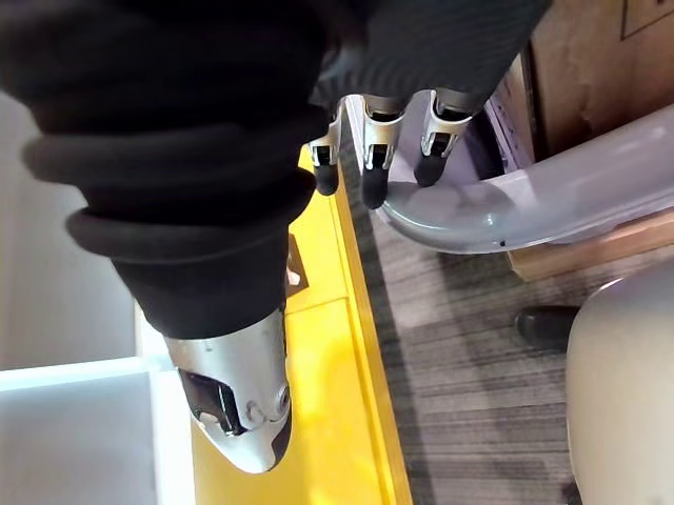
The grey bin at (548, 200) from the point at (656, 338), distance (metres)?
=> 0.063 m
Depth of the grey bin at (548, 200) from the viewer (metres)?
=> 0.131 m
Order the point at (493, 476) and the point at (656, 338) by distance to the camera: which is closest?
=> the point at (656, 338)
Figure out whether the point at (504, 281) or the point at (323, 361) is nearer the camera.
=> the point at (323, 361)
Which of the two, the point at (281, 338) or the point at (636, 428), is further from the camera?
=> the point at (636, 428)
